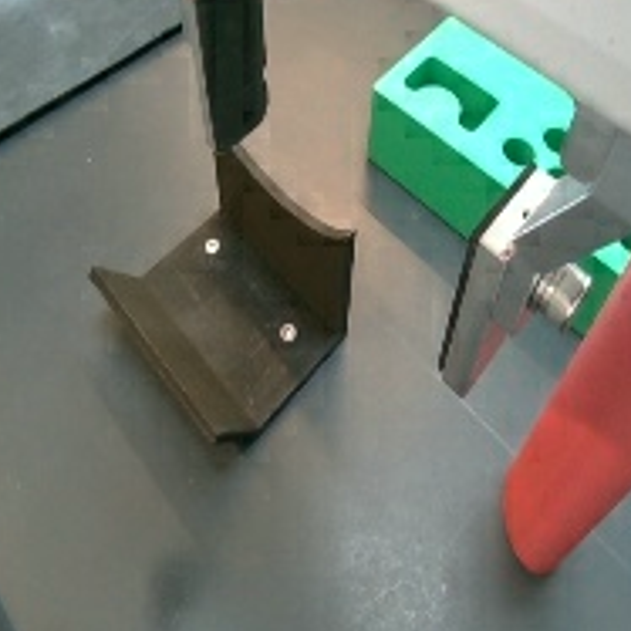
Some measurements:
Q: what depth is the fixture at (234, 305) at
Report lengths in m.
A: It's 0.346 metres away.
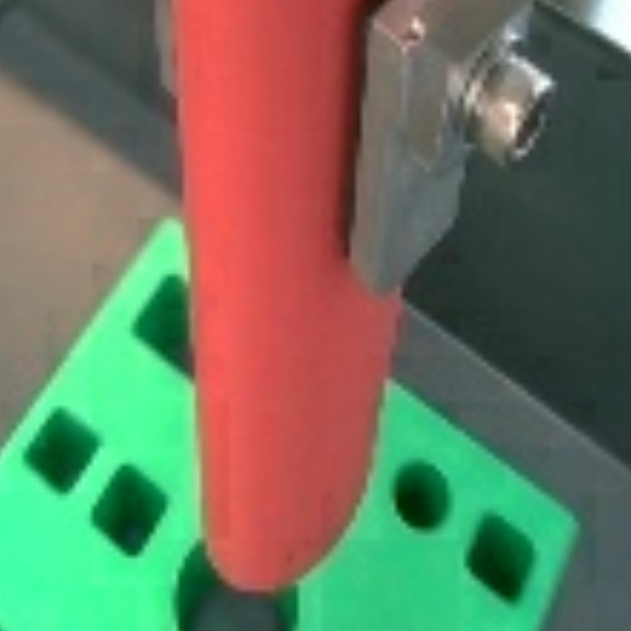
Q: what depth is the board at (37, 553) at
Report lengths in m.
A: It's 0.380 metres away.
